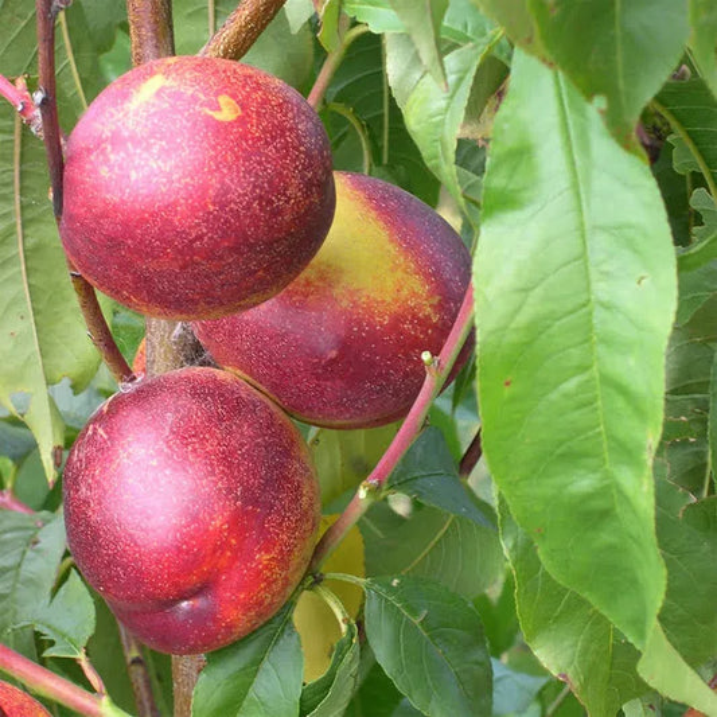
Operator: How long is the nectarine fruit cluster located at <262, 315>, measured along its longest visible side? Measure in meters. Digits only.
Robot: 0.138
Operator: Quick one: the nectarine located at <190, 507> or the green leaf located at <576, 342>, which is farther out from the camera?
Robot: nectarine
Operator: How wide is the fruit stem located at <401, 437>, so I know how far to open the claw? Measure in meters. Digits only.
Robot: 0.004
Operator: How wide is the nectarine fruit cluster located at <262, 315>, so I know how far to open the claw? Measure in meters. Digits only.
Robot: 0.088
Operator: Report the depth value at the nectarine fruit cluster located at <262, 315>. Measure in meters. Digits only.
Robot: 0.457
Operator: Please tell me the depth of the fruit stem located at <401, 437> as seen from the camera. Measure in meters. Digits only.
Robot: 0.432
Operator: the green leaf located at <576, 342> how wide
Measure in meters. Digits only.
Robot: 0.036
